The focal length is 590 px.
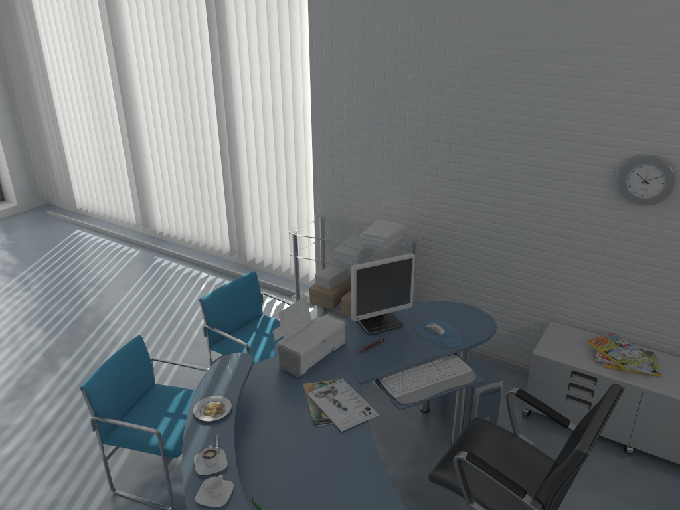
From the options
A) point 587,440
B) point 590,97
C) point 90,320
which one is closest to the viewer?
point 587,440

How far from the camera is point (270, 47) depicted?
4372mm

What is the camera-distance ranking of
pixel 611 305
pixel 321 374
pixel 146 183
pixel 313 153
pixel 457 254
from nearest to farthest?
pixel 321 374 < pixel 611 305 < pixel 457 254 < pixel 313 153 < pixel 146 183

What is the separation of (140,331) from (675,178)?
384cm

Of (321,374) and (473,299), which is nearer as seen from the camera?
(321,374)

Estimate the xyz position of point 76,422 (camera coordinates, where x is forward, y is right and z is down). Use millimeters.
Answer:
(3723, -1669, 1060)

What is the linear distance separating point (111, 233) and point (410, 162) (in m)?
3.73

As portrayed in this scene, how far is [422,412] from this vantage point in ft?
12.4

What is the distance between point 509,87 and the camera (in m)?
3.49

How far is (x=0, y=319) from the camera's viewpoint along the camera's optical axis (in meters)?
4.83

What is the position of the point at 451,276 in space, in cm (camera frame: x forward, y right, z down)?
(420, 80, 15)

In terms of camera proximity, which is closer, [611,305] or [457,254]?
[611,305]

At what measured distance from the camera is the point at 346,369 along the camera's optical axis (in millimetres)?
2954

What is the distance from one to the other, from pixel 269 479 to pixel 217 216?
3507 millimetres

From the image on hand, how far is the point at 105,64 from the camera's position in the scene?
18.0 ft

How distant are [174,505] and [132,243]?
359 centimetres

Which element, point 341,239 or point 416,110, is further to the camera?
point 341,239

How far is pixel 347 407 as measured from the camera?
2.69 metres

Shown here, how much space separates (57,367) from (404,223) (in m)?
2.71

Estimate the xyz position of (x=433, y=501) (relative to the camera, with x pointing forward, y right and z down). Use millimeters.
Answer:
(3154, 503, 1318)

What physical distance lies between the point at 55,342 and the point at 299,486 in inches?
119

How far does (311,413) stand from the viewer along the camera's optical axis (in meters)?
2.66

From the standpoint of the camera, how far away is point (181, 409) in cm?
323
